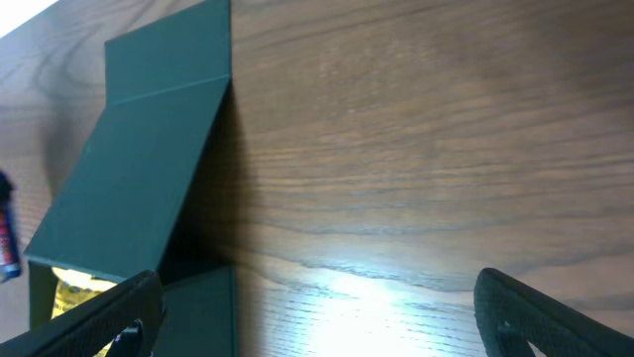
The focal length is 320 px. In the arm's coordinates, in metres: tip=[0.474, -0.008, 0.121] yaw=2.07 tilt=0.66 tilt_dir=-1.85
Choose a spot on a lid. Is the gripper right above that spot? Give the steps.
Lid: at (104, 231)
Going straight down, the gripper lands at: (411, 233)
Error right in the image ≈ -0.235 m
Error up in the image ≈ -0.009 m
Image right, in the arm's axes = (cos(yaw), sin(yaw)) = (cos(2.07), sin(2.07)) = (-0.479, 0.878)
Image up, in the arm's axes = (-sin(yaw), cos(yaw)) = (-0.878, -0.479)
Move = error right * image right + error up * image up = -0.235 * (-0.479, 0.878) + (-0.009) * (-0.878, -0.479) = (0.120, -0.202) m
New position = tip + move = (0.474, -0.008) + (0.120, -0.202) = (0.594, -0.210) m
Distance to move = sqrt(0.120^2 + (-0.202)^2) = 0.235 m
Lined up (within 0.02 m)? 0.235 >= 0.02, so no
